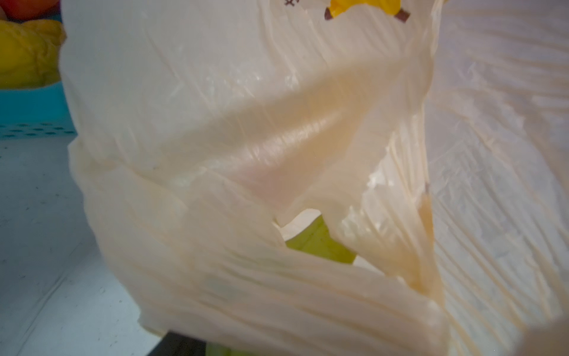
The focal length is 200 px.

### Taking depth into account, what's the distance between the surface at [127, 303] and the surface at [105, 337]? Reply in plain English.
Roughly 2.5 cm in a straight line.

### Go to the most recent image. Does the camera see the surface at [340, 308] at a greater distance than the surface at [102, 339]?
No

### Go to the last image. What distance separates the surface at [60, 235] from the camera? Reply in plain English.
I'd say 15.8 cm.

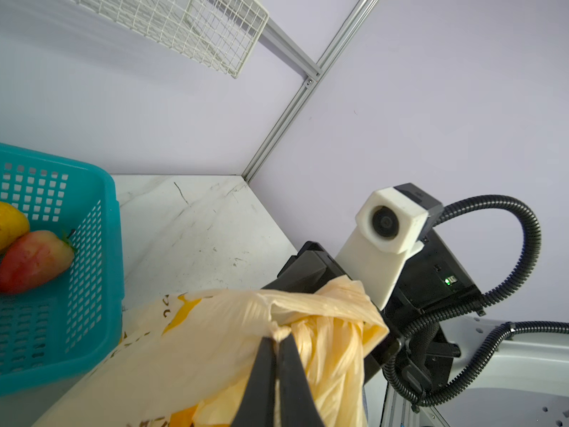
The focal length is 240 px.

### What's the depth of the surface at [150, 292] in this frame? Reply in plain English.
Maybe 38.8 cm.

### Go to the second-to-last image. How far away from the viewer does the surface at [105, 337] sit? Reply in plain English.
Its depth is about 15.6 cm.

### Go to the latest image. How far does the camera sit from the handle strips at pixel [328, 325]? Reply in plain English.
I'd estimate 11.1 cm.

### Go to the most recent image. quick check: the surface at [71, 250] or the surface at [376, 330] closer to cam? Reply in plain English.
The surface at [376, 330] is closer to the camera.

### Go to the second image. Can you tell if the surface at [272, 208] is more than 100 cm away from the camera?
No

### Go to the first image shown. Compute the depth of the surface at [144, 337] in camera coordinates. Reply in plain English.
Roughly 16.5 cm.

